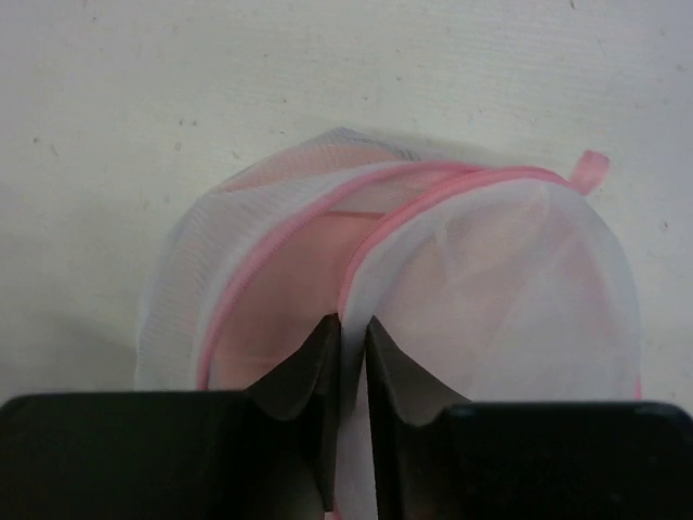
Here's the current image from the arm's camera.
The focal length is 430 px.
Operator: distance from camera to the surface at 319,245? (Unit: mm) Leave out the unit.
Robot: 219
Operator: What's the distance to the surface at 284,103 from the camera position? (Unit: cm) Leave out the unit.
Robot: 23.7
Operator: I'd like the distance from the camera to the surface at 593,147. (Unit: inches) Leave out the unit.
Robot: 9.0
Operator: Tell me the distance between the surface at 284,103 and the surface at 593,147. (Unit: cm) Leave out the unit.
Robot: 17.1
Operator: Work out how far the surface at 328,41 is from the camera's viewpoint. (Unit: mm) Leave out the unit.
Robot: 236
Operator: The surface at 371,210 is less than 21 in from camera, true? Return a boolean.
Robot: true
